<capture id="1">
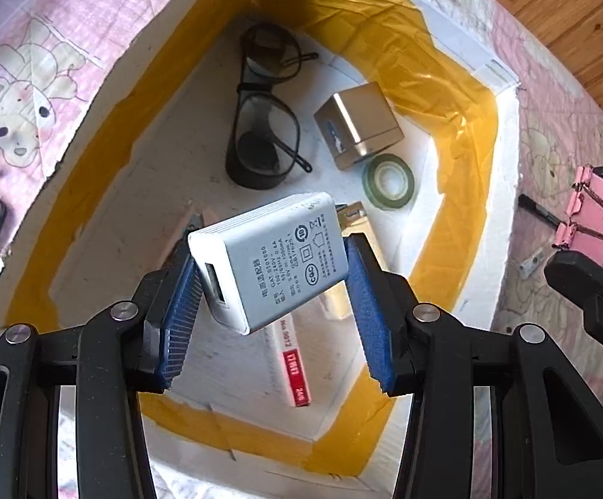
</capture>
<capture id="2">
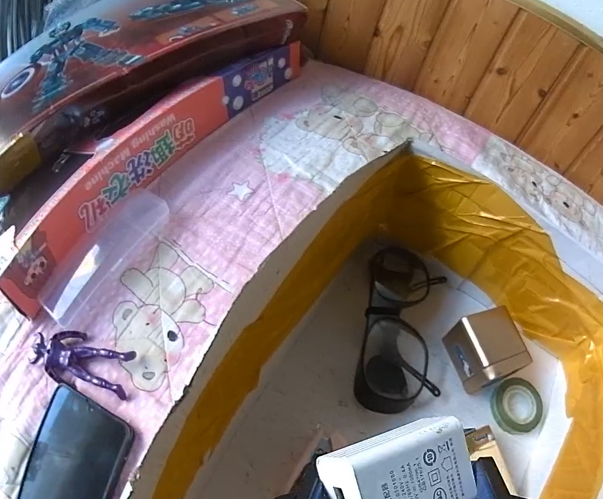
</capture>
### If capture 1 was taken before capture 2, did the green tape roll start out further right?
no

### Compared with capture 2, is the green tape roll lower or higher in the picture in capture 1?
higher

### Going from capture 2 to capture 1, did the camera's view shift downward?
yes

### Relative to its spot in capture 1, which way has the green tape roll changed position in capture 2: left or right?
right

